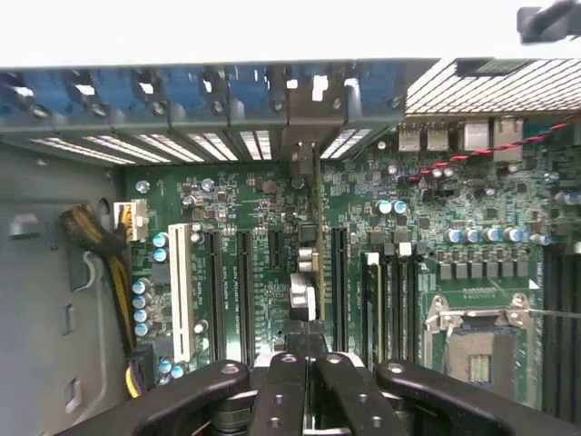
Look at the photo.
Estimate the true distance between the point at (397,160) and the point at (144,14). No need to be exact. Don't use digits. eighteen centimetres
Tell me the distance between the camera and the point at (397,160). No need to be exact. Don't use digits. twenty-three centimetres
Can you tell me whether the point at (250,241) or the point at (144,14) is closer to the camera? the point at (144,14)
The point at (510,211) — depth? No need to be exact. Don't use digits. twenty-four centimetres
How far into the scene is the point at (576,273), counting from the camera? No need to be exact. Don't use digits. twenty-four centimetres
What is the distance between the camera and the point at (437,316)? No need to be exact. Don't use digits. twenty-four centimetres
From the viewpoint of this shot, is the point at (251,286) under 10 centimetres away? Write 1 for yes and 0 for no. 0
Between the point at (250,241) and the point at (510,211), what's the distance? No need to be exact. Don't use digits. seventeen centimetres
